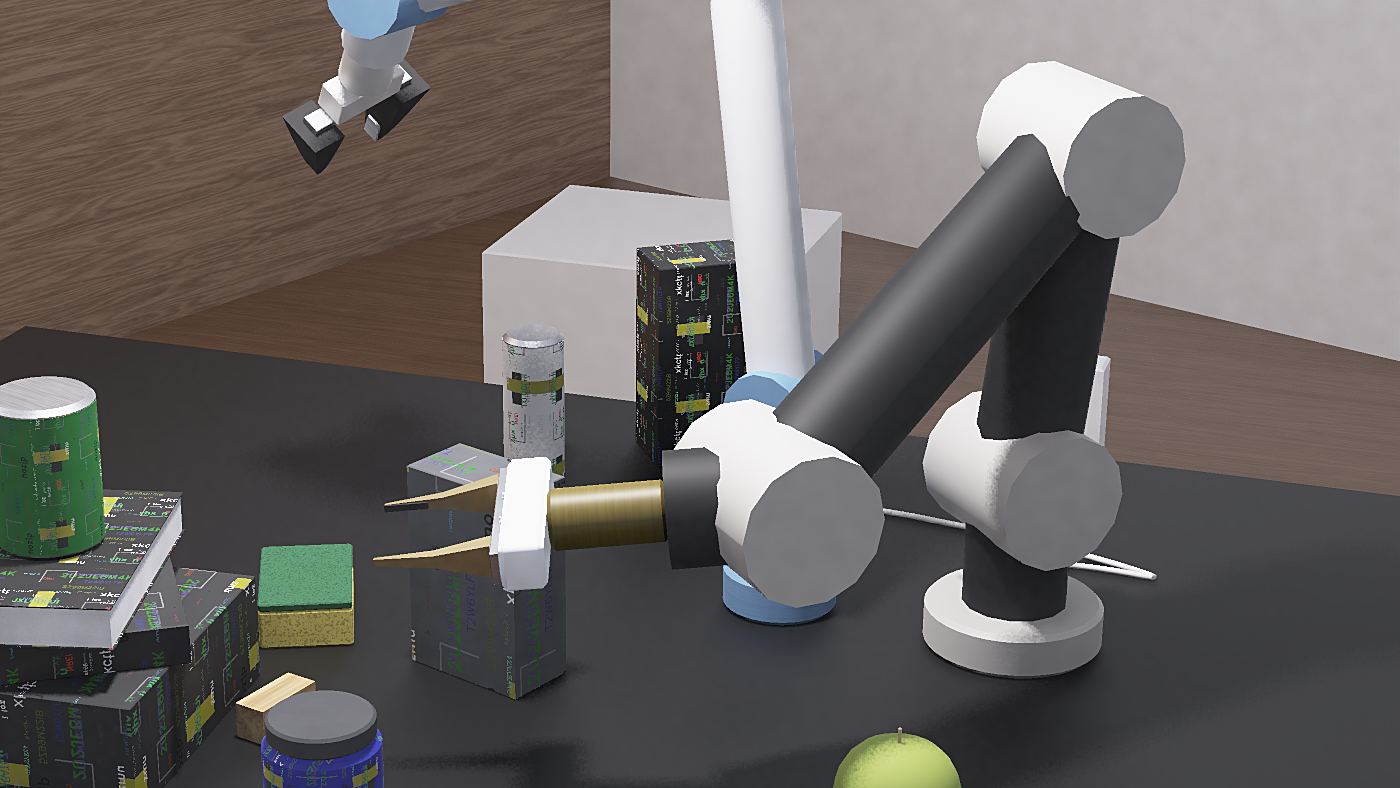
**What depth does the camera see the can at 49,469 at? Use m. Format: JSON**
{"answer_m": 1.79}

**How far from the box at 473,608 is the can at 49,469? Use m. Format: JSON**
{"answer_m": 0.33}

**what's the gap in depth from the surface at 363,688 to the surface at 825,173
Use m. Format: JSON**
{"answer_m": 3.59}

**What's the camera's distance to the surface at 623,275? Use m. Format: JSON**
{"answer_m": 4.37}

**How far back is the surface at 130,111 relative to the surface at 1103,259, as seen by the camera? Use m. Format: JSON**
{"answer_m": 2.86}

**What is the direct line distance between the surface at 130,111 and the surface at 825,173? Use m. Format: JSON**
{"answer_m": 1.50}

